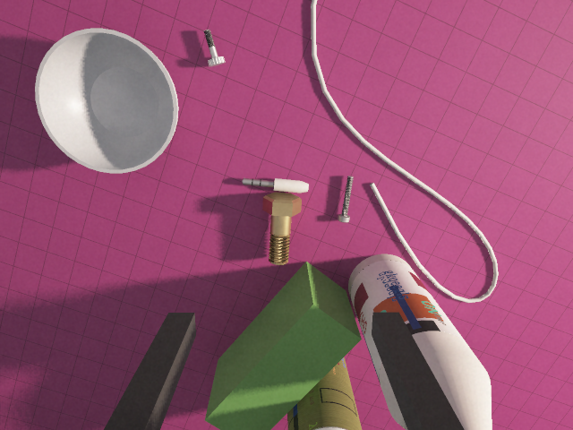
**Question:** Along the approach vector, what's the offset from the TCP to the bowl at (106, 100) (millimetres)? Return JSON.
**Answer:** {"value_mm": 228}

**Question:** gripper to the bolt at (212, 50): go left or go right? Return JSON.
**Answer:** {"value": "left"}

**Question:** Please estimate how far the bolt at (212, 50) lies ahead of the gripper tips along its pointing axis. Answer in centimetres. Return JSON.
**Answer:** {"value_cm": 22.2}

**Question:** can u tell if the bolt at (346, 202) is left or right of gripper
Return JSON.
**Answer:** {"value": "right"}

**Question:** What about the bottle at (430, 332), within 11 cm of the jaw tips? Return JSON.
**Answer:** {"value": false}

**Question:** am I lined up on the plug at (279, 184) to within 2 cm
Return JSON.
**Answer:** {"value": true}

